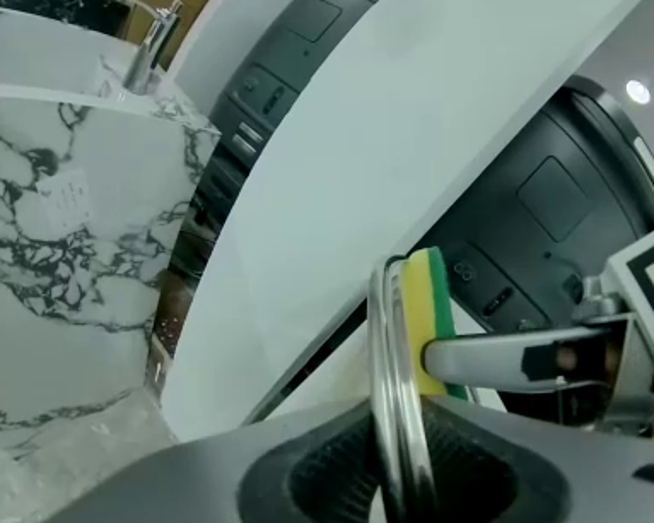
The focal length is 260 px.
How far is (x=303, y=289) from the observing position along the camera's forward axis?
1.084 feet

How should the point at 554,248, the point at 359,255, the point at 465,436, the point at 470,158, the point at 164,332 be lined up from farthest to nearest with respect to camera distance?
the point at 164,332 > the point at 554,248 > the point at 359,255 > the point at 470,158 > the point at 465,436

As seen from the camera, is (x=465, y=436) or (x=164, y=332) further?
(x=164, y=332)

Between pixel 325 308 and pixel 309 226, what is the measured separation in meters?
0.102

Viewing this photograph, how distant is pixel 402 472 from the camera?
8.0cm

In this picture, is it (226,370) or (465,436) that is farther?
(226,370)

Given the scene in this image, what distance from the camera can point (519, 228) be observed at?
0.431m

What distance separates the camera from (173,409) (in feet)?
2.059

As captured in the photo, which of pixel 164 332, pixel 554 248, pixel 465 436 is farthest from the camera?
pixel 164 332

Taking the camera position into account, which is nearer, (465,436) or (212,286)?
(465,436)

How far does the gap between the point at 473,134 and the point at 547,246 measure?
1.304 ft

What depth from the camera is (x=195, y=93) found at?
0.803 m

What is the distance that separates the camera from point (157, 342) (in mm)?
583

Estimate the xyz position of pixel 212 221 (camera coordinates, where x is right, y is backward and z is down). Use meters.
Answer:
(-0.369, -0.823, -0.126)

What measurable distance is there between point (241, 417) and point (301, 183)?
0.446m

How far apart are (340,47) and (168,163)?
26.7 cm

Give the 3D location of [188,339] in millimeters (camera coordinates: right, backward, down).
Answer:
(-277, -491, 150)

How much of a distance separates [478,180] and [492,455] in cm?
53.4

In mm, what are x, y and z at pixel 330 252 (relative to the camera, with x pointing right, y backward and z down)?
(4, -301, -11)

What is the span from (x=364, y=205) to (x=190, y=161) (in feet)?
0.886

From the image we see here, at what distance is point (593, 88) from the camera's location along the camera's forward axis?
0.853 ft

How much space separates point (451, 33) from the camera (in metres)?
0.192

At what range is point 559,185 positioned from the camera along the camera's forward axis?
0.373 m
